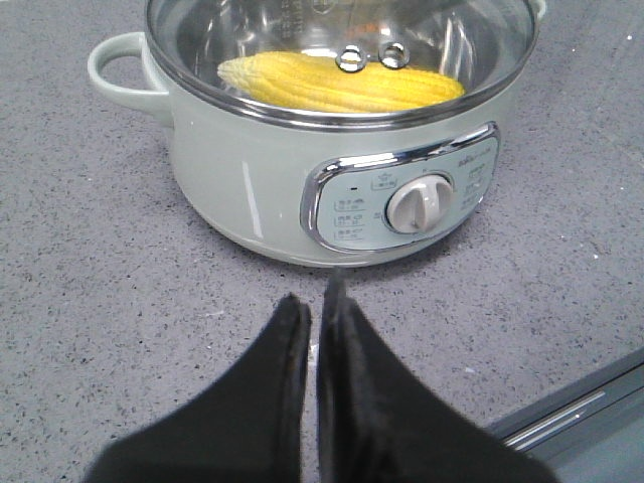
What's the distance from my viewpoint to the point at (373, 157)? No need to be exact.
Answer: Close to 25 centimetres.
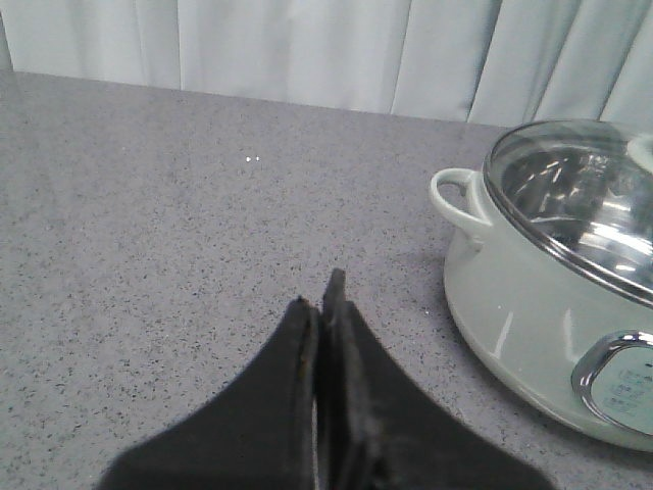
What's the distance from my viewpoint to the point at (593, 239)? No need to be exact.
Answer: Close to 46 centimetres.
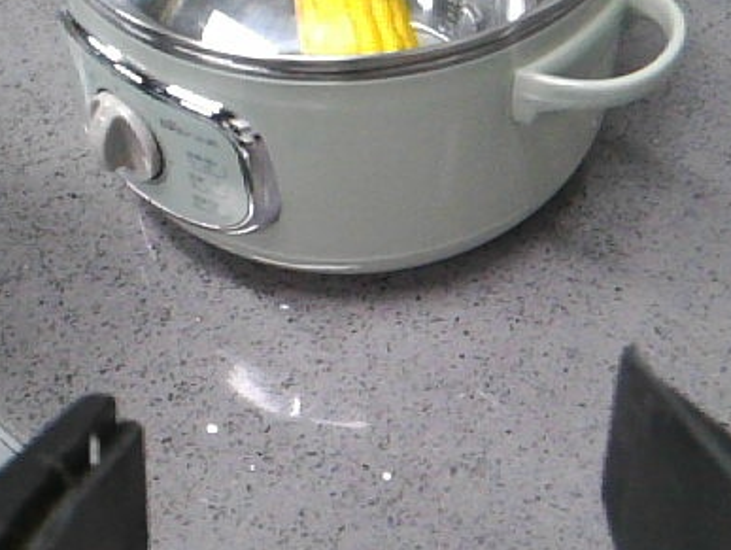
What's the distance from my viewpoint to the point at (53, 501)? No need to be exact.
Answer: Close to 9 centimetres.
